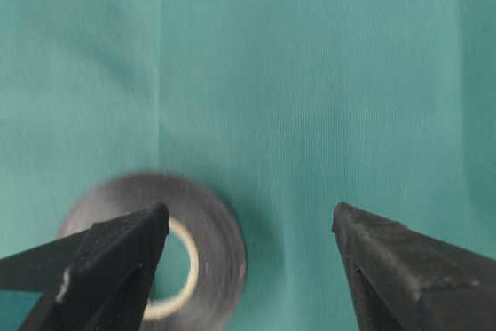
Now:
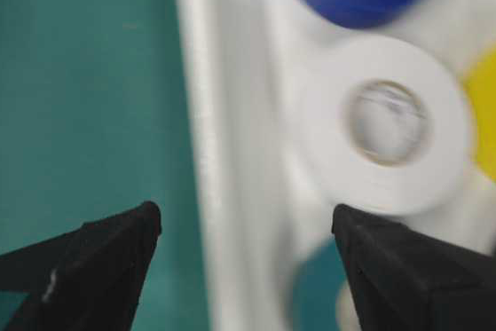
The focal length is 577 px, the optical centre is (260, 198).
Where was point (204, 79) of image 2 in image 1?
out of view
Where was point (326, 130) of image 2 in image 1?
out of view
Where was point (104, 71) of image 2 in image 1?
out of view
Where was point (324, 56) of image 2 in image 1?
out of view
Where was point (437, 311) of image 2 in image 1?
on the gripper
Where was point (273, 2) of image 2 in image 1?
out of view
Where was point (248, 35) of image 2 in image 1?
out of view
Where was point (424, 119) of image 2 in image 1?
out of view
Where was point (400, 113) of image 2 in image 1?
out of view
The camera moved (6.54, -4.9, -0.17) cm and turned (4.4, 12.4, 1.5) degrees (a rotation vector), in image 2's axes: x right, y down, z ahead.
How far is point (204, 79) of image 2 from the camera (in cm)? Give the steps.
In image 1: out of view, so can't triangulate
Depth ≈ 21.1 cm
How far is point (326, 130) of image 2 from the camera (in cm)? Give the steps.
In image 1: out of view, so can't triangulate
Depth ≈ 23.8 cm
